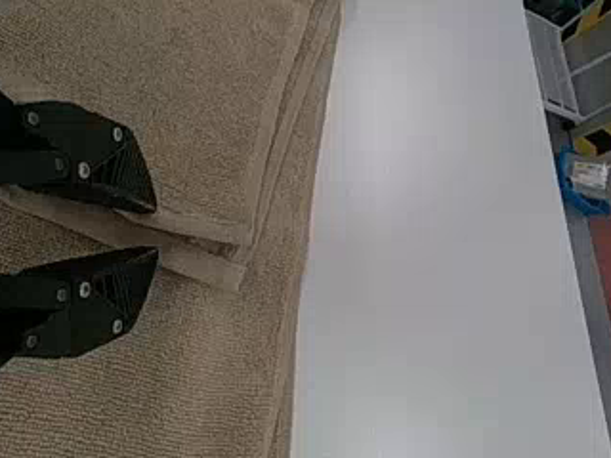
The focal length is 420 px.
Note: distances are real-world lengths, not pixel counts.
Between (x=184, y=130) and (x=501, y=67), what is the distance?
0.354 meters

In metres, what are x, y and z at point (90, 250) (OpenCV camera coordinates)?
(-0.105, 0.011, 0.199)

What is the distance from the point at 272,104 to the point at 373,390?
0.645 feet

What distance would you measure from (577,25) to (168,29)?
8.309ft

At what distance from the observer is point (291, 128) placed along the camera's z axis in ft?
0.896

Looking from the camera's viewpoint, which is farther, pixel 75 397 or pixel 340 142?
pixel 340 142

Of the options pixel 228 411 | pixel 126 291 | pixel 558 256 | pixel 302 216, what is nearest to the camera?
pixel 126 291

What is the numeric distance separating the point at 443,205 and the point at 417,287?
3.07 inches

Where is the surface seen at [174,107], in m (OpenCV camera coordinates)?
(-0.076, -0.070, 0.239)

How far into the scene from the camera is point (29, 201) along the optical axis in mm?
187

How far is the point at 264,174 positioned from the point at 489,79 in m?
0.291

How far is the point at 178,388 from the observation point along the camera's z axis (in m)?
0.202

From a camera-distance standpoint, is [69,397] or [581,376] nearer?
[69,397]

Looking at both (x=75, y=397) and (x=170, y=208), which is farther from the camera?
(x=170, y=208)

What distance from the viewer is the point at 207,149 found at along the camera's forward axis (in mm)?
240

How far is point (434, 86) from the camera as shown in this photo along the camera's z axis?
378 millimetres

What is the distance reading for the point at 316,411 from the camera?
247 millimetres

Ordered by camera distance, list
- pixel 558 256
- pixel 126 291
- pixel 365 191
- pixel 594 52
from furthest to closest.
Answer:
pixel 594 52, pixel 558 256, pixel 365 191, pixel 126 291

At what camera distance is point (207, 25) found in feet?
0.868

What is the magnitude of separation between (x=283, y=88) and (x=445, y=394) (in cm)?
23.8

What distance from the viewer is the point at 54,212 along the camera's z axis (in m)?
0.190

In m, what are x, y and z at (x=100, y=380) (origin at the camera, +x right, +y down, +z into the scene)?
(-0.096, 0.071, 0.190)

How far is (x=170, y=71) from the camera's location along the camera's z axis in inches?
9.61
